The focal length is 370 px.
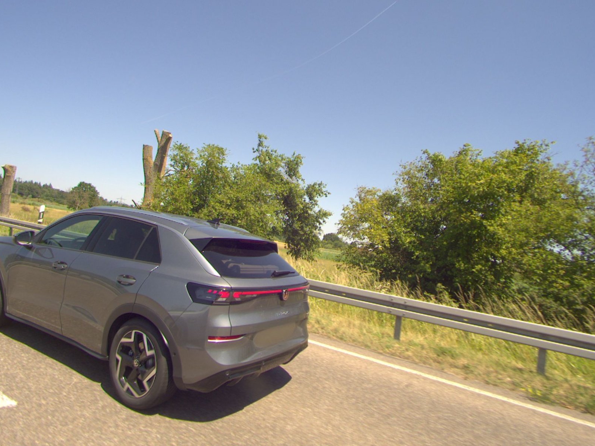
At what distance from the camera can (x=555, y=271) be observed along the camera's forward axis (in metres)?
8.52

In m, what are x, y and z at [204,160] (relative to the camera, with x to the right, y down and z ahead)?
(-3.93, -2.56, 15.45)

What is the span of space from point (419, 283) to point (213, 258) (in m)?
12.9

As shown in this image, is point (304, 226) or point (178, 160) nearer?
point (178, 160)

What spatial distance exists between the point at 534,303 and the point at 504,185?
4.48 meters

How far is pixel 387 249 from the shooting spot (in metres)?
15.8

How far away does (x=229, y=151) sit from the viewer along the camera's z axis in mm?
16504

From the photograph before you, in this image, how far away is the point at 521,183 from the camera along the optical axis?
13.4 m

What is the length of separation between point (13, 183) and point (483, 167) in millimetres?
32797

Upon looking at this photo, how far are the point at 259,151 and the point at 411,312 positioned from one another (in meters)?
20.7

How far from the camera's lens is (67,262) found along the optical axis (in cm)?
340

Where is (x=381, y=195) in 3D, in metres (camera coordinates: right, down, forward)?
(3.84, -1.21, 17.03)

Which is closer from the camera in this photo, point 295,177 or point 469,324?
point 469,324

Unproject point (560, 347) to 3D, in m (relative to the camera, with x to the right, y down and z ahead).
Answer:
(3.51, 1.60, 5.00)

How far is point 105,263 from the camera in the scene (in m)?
3.15

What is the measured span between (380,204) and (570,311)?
925cm

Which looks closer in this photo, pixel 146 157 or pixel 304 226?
pixel 146 157

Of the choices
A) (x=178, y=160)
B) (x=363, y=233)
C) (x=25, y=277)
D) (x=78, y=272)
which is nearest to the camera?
(x=78, y=272)

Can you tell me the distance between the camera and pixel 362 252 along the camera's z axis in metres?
16.6

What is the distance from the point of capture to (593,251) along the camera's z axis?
26.7ft

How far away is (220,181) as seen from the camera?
17.8 meters

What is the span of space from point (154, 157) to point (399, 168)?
1188 cm

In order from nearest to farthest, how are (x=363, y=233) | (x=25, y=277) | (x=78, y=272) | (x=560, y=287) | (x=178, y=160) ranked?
(x=78, y=272), (x=25, y=277), (x=560, y=287), (x=363, y=233), (x=178, y=160)
